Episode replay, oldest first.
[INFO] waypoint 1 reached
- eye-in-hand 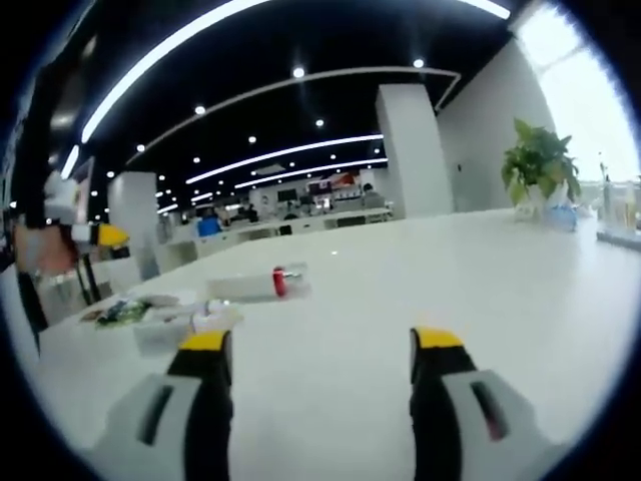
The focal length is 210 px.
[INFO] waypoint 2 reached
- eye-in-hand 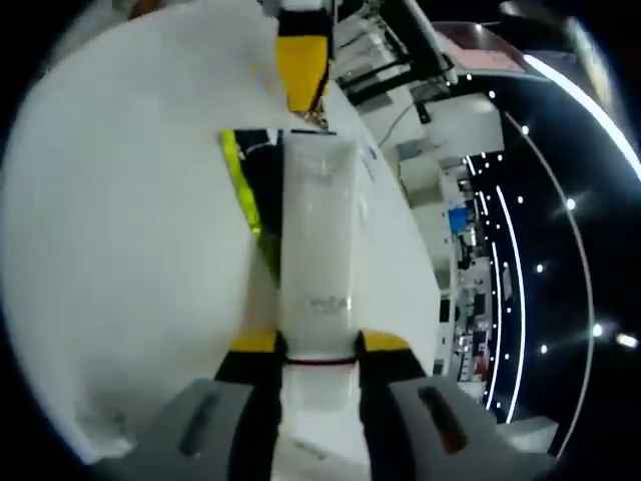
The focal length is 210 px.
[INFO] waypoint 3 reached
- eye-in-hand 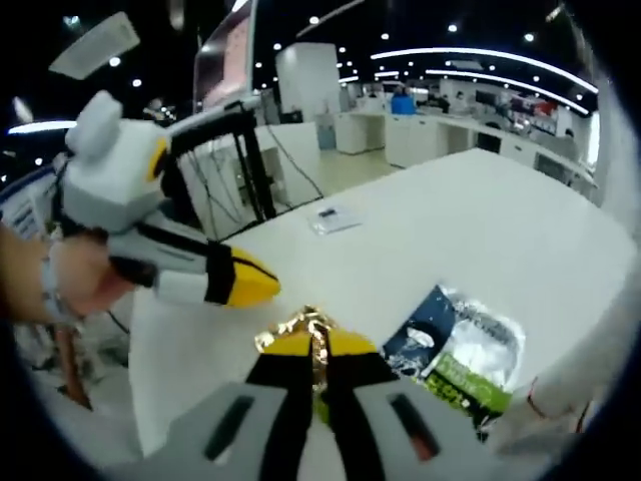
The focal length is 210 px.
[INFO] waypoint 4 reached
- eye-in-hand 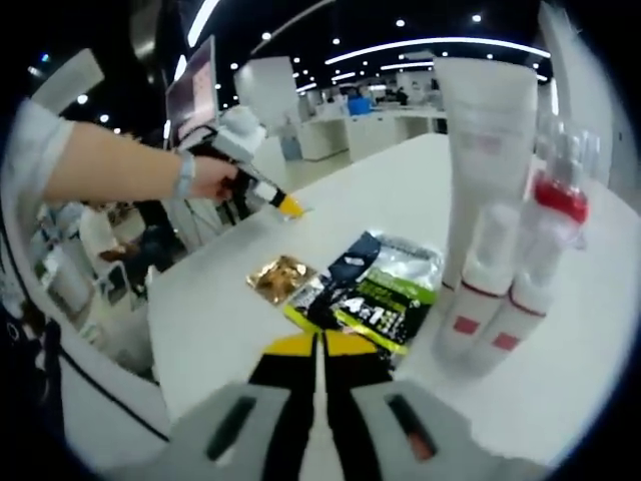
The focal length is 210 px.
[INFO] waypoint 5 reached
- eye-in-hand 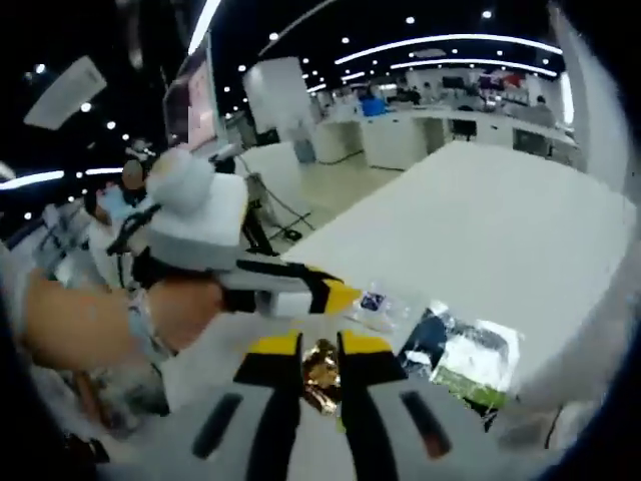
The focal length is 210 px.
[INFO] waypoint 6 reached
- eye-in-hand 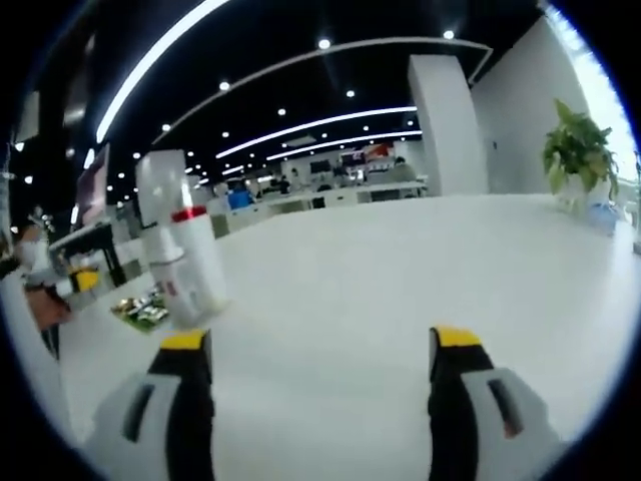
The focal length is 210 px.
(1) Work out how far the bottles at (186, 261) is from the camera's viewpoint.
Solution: 0.19 metres
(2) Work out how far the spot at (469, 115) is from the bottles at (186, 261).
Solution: 2.85 metres
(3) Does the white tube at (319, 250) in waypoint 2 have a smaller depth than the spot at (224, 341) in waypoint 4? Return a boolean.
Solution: true
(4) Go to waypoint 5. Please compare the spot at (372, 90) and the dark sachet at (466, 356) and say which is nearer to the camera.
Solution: the dark sachet at (466, 356)
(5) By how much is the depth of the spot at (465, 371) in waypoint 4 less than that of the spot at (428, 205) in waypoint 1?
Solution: 2.29 metres
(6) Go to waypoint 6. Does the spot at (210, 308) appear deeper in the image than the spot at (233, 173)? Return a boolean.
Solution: false
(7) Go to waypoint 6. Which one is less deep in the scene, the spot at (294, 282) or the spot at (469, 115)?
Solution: the spot at (294, 282)
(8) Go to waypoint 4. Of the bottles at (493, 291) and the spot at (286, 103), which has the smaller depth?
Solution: the bottles at (493, 291)
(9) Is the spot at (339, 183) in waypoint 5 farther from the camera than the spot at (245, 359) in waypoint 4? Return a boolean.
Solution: true
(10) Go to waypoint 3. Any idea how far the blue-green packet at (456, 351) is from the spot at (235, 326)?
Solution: 0.19 metres
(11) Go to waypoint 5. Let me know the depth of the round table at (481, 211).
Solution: 0.29 metres
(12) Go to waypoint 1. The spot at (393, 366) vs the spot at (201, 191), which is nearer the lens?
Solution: the spot at (393, 366)
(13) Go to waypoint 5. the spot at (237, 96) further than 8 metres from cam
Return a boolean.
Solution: false
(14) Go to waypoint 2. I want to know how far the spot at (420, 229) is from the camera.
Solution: 2.55 metres
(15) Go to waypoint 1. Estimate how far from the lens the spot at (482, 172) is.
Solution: 2.14 metres
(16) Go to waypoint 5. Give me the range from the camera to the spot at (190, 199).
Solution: 0.11 metres
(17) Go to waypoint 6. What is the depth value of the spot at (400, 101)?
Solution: 3.49 metres
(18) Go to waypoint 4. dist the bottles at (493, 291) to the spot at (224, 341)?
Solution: 0.22 metres
